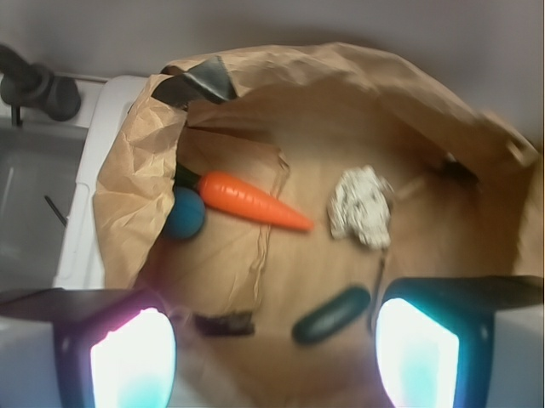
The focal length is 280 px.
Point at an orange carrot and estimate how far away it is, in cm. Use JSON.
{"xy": [252, 201], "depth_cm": 21.9}
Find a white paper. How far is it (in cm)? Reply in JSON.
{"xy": [361, 206], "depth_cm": 21.4}
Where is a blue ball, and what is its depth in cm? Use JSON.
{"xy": [185, 215], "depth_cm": 20.2}
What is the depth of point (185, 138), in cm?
24.3
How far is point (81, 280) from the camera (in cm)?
22.8
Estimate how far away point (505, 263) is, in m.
0.155
